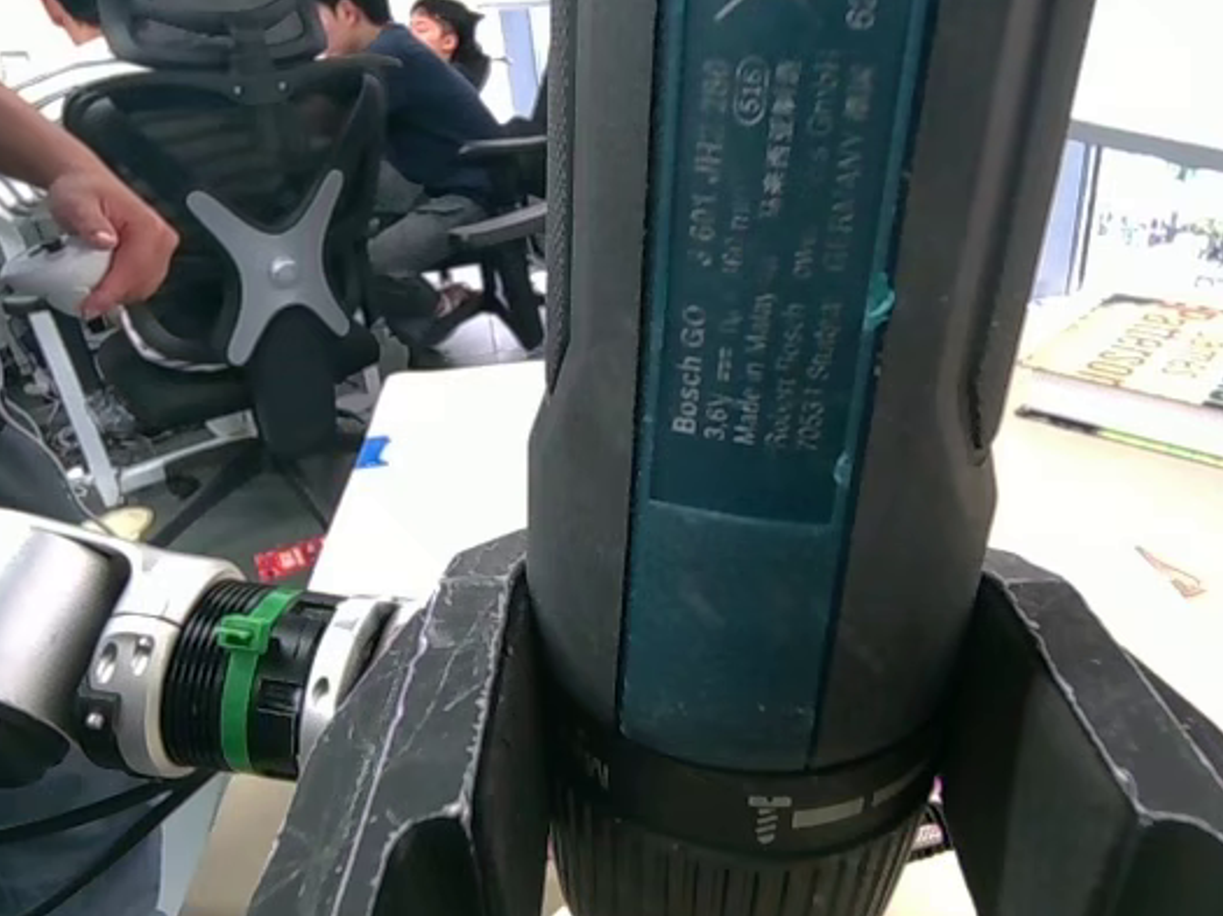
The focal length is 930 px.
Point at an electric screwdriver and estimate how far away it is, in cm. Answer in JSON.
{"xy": [811, 96], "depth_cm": 5.5}
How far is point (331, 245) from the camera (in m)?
1.505
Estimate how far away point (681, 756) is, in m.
0.070
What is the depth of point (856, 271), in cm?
5.8
